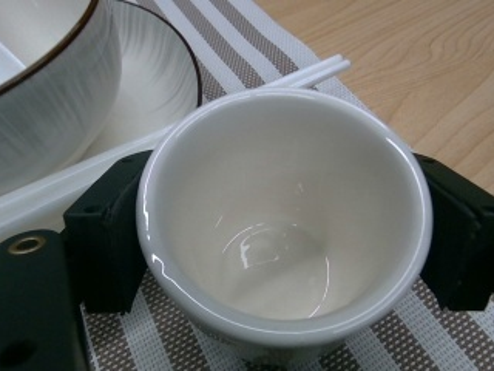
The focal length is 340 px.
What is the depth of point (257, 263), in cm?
11.9
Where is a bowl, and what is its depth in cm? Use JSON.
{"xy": [17, 132], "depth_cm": 9.5}
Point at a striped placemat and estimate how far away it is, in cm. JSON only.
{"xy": [425, 337], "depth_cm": 11.9}
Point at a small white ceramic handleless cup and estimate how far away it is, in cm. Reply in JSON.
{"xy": [277, 282], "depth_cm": 11.5}
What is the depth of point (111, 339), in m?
0.12
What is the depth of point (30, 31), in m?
0.15
